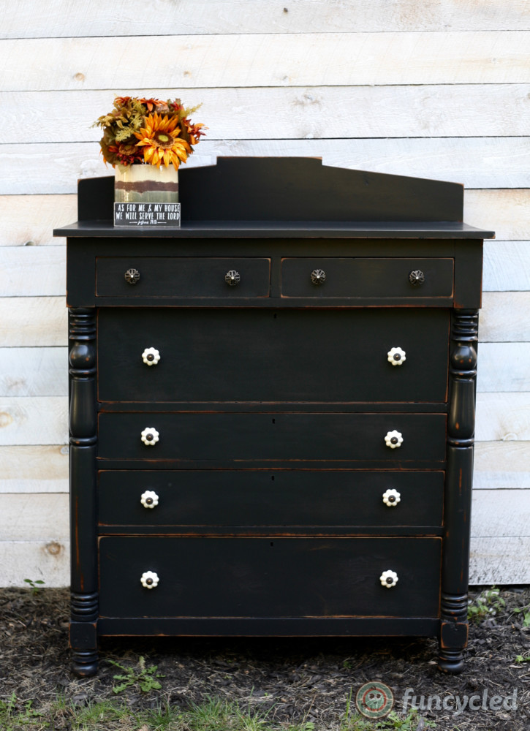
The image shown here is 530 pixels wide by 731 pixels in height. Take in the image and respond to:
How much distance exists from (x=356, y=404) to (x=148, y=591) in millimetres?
839

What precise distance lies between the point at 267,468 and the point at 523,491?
1.23 m

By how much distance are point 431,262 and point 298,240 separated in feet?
1.26

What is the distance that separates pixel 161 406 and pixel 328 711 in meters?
1.01

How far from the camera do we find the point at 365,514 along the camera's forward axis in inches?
92.6

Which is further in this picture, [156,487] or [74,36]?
[74,36]

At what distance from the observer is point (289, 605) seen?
238 cm

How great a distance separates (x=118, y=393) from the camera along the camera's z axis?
90.2 inches

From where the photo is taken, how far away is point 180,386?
90.4 inches

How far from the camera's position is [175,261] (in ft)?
7.29

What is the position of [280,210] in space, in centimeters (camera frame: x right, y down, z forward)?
(5, -53, 267)

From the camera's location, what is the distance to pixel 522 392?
2.99 metres

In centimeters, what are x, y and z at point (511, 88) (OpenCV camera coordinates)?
(89, -100, 283)

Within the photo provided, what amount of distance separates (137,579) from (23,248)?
51.4 inches

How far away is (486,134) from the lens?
285 cm

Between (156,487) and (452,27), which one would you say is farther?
(452,27)

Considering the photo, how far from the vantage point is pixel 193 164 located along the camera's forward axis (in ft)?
9.34

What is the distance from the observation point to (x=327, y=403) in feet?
7.56

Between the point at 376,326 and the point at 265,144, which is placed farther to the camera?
the point at 265,144

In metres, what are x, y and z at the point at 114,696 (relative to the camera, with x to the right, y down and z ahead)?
(-0.45, 0.98, 2.34)

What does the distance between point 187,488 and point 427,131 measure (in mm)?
1551
